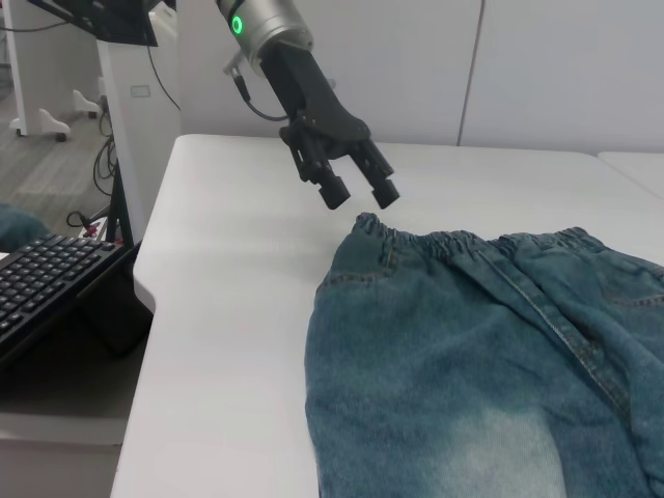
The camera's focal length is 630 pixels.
Operator: depth of point column 455, row 126
I need it in millimetres.
Robot: ~874 millimetres
Operator: Length of the straight line joining the shorts at column 477, row 353 and point column 248, row 468? I need it in millimetres.
Robot: ~183 millimetres
Operator: I'm wondering how far point column 165, row 264 is from point column 134, row 17. I need it in millimetres.
Robot: ~1100 millimetres
Operator: Judge whether point column 134, row 17 lies more than 3000 millimetres away from the camera. (Y/N)
Robot: N
Operator: How far apart are point column 219, row 300 and point column 160, row 284 in real space, point to point? I need it in millimetres.
Robot: ~51 millimetres
Operator: Say the depth of point column 219, row 300. I need it in millimetres.
Robot: ~473 millimetres
Operator: Camera distance of point column 165, row 264? I need it in millimetres.
Robot: ~517 millimetres
